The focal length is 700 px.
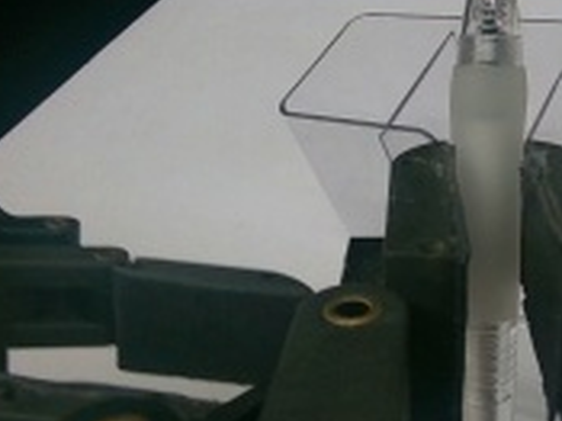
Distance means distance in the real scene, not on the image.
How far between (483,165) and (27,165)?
468 mm

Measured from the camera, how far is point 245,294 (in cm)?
14.8

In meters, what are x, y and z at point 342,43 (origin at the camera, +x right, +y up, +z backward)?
(0.024, 0.065, -0.268)

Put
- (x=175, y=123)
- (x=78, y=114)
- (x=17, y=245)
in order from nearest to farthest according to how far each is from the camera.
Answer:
(x=17, y=245), (x=175, y=123), (x=78, y=114)

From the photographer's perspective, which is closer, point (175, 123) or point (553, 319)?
point (553, 319)

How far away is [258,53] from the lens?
501 mm

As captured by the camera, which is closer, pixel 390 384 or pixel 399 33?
pixel 390 384

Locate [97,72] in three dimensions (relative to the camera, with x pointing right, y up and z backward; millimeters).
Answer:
(-137, 108, -572)

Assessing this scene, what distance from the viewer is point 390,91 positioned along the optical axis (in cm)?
27.5

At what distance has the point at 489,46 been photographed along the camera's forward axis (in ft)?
0.271

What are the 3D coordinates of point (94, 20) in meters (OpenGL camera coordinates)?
(-0.295, 0.311, -1.200)

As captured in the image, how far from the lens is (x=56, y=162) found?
0.499 meters

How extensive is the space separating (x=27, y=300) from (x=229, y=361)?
0.141ft

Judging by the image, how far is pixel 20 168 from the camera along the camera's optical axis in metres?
0.512

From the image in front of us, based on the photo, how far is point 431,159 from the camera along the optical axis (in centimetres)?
9.1

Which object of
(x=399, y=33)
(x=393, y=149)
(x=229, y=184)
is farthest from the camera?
(x=229, y=184)

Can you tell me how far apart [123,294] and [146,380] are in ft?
0.622

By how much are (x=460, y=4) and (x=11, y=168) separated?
0.323 m

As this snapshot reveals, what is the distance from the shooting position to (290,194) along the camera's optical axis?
381 millimetres

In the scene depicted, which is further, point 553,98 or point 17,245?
point 553,98

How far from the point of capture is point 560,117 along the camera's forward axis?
236mm

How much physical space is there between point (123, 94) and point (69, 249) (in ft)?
1.258
